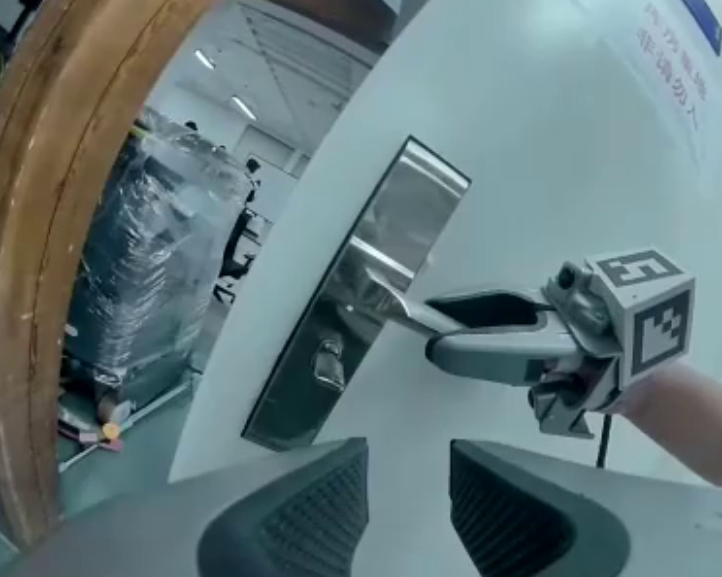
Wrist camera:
Prompt: How far does the camera sit from point x=556, y=208? Report lengths in centimeters.
Response: 25.6 centimeters, roughly.

Prompt: Do you think point x=210, y=146 or point x=410, y=387 is closer to the camera?
Response: Pretty sure it's point x=410, y=387.

Prompt: Using depth, how far is point x=556, y=208 from point x=346, y=350? Report lengths in centimeters.
Response: Somewhere around 25.4 centimeters.

Prompt: Point x=191, y=358 or point x=579, y=80: which one is farther away from the camera?
Response: My answer is point x=191, y=358.

Prompt: the depth at point x=521, y=204? Report lengths in centimeters.
Response: The camera is 25.3 centimeters from point x=521, y=204.

Prompt: I want to know how far point x=346, y=350 is from the camera. Report lengths in centimeters.
Response: Approximately 26.4 centimeters.

Prompt: Can you measure point x=579, y=80 to point x=410, y=387? Report lengths in centimeters.
Response: My estimate is 38.3 centimeters.

Prompt: Straight-line distance, point x=521, y=204 to point x=210, y=146? Report lengths in centimeters.
Response: About 92.6 centimeters, straight-line.

